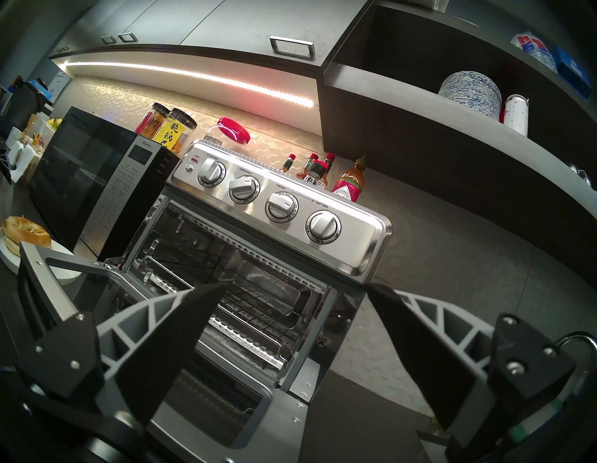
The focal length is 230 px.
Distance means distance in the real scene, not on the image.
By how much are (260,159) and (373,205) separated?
0.433 m

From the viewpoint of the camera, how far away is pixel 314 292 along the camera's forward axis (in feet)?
1.105

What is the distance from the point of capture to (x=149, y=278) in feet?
1.234

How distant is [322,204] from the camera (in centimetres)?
34.1

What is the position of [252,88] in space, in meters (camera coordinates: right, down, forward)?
(-0.132, -0.421, 0.663)

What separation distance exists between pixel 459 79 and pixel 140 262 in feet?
2.743

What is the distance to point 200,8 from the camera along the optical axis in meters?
0.657

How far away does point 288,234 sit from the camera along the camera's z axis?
336mm

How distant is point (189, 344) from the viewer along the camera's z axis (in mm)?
84

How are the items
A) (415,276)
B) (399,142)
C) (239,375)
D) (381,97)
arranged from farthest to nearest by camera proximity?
(415,276), (399,142), (381,97), (239,375)

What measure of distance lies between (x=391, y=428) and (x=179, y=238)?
629 mm

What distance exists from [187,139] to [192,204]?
1.648 feet

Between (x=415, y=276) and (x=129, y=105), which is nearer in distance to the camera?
(x=415, y=276)

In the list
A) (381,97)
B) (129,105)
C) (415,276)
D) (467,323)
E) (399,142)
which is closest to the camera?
(467,323)

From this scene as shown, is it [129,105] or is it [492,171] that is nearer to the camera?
[492,171]

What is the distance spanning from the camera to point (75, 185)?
17.58 inches

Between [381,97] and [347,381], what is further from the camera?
[347,381]

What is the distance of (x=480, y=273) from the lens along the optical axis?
604 millimetres

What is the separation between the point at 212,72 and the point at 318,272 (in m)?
0.711

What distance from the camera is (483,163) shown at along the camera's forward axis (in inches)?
17.62

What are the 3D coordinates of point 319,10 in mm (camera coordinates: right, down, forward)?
(65, -571, 513)

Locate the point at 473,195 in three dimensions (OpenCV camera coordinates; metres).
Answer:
(0.493, -0.084, 0.572)

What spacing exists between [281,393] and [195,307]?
0.269 m
